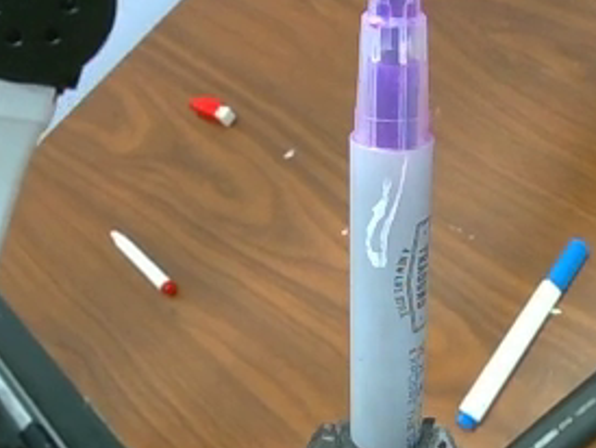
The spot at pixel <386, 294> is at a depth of 116 millimetres.
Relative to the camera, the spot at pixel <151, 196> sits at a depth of 657 millimetres.
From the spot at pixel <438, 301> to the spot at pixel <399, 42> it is 404 millimetres.
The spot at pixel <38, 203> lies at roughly 711 millimetres from the camera.
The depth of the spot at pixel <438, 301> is 496 millimetres.
